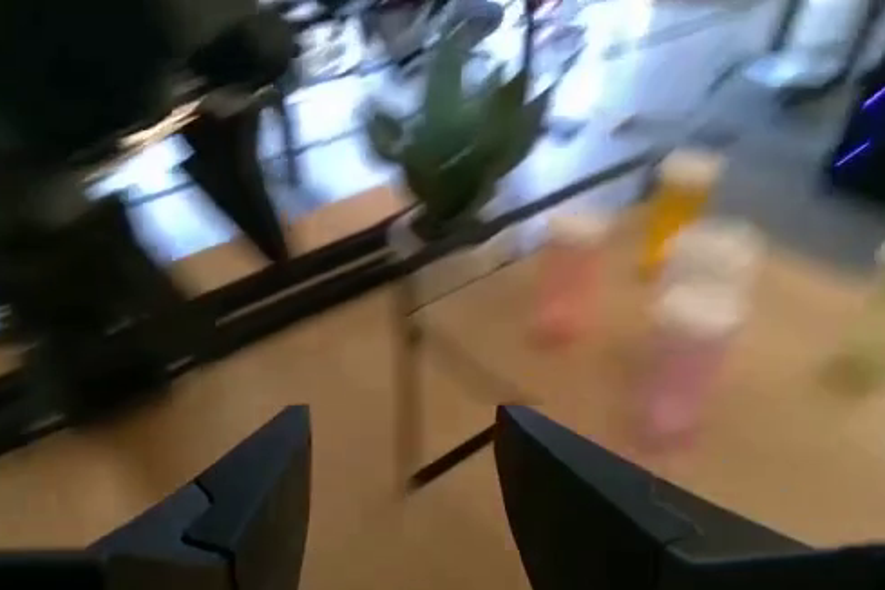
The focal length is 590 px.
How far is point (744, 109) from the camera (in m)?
2.956
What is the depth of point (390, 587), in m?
0.346
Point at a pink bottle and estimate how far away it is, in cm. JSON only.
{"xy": [572, 254], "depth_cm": 25.0}
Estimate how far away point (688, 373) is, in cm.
20.8
